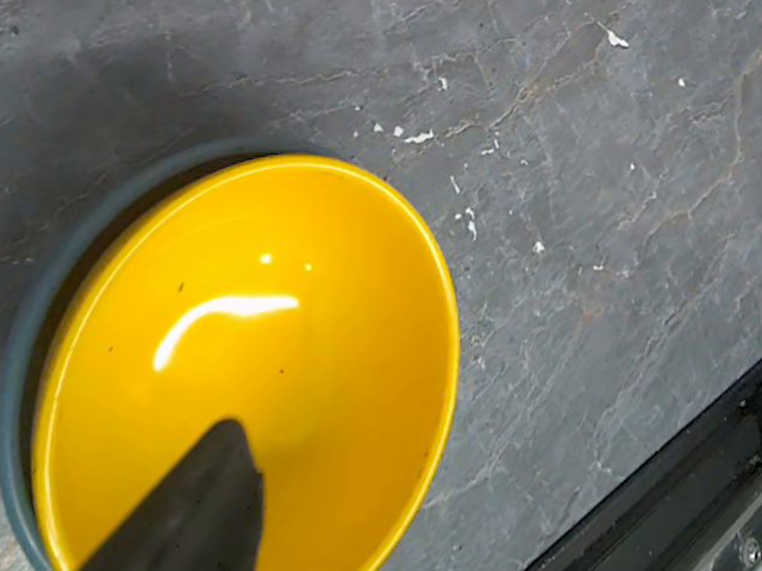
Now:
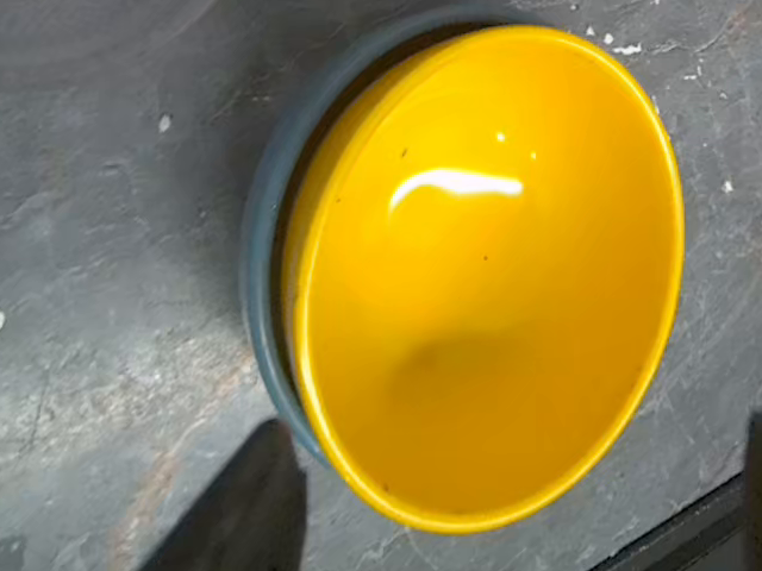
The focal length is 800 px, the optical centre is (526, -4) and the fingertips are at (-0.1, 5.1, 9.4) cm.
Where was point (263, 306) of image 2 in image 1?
[15, 480]
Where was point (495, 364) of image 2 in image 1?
[299, 471]
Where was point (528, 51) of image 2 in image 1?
[274, 179]
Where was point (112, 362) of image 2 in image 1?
out of view
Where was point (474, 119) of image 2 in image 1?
[239, 246]
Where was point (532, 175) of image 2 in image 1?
[308, 286]
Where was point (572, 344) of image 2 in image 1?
[367, 438]
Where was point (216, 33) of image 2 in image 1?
out of view
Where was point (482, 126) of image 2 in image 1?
[248, 251]
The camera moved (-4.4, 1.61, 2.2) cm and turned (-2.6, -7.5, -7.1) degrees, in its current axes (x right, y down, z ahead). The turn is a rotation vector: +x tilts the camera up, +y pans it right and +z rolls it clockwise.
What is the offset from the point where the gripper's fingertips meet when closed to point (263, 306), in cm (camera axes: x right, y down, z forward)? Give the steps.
In image 1: (15, 480)
Lens distortion: small
Corrected for the turn = (15, 480) rotated by (2.6, 7.5, 7.1) degrees = (114, 345)
Parallax in x = 114 - 263 = -149 px
Pixels from centre = 114 - 526 = -412 px
Depth = (focal length * move right - pixels from centre * move ahead) / parallax = (800 * (-4.4) - (-412) * 2.2) / (-149) = (-3520 - (-906.4)) / (-149) = -2613.6 / (-149) = 17.5 cm
Right of the camera ≈ -5.7 cm
Down from the camera ≈ 6.3 cm
From the fingertips = (right, down, depth) - fingertips = (-5.7, 6.3, 17.5) - (-0.1, 5.1, 9.4) = (-5.6, 1.2, 8.1) cm
Between the fingers? no
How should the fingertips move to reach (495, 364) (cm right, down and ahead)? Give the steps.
In image 1: (299, 471)
Lens distortion: small
Corrected for the turn = (299, 471) rotated by (2.6, 7.5, 7.1) degrees = (361, 386)
Parallax in x = 361 - 495 = -134 px
Pixels from centre = 361 - 526 = -165 px
Depth = (focal length * move right - pixels from centre * move ahead) / parallax = (800 * (-4.4) - (-165) * 2.2) / (-134) = (-3520 - (-363)) / (-134) = -3157 / (-134) = 23.6 cm
Right of the camera ≈ -0.9 cm
Down from the camera ≈ 10.2 cm
From the fingertips = (right, down, depth) - fingertips = (-0.9, 10.2, 23.6) - (-0.1, 5.1, 9.4) = (-0.8, 5.1, 14.2) cm
Between the fingers? no
